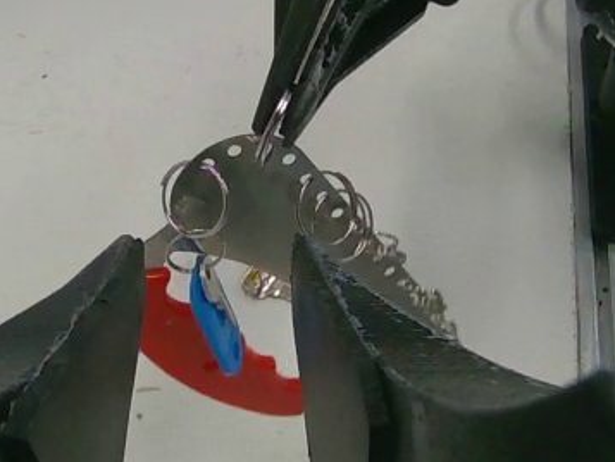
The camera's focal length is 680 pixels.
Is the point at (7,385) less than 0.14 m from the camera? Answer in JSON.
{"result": true}
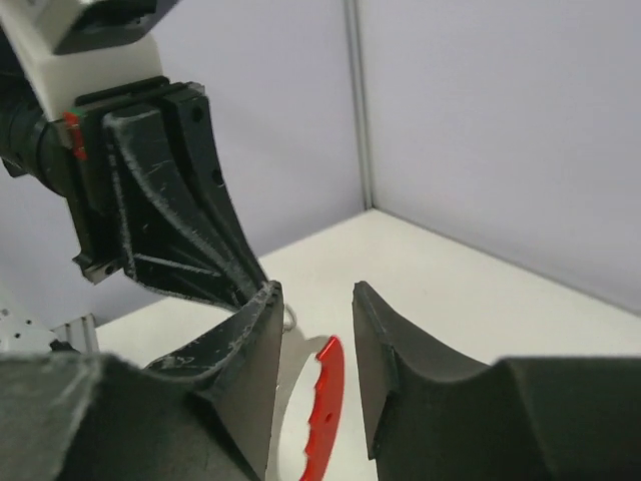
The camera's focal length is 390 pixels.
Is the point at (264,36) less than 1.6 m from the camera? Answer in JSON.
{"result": true}
